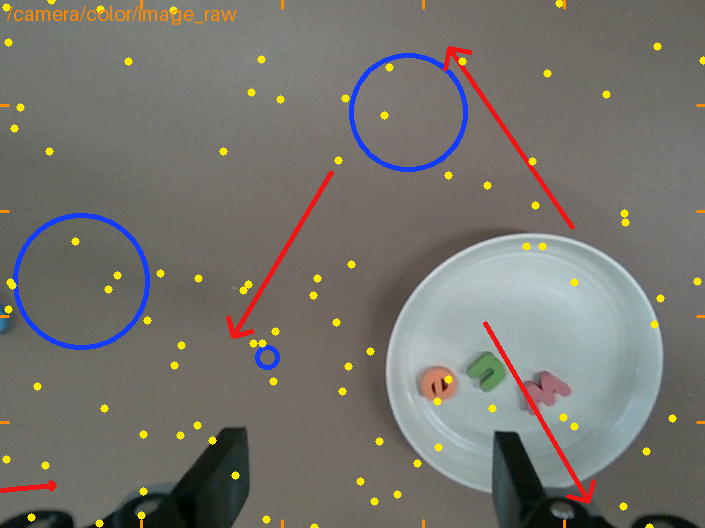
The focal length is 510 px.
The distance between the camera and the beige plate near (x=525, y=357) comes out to thirty-eight centimetres.
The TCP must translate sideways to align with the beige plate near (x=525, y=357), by ten centimetres right.
